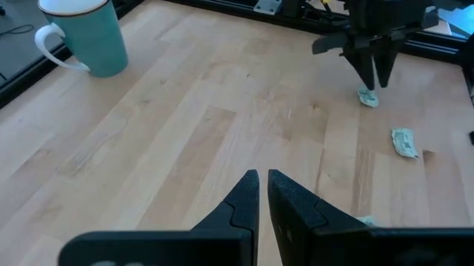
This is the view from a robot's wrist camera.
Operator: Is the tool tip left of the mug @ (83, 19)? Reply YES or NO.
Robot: NO.
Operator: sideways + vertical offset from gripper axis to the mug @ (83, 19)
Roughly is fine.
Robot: It's 0.23 metres left and 0.09 metres up.
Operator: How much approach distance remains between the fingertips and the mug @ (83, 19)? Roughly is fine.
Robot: 0.27 metres or so.
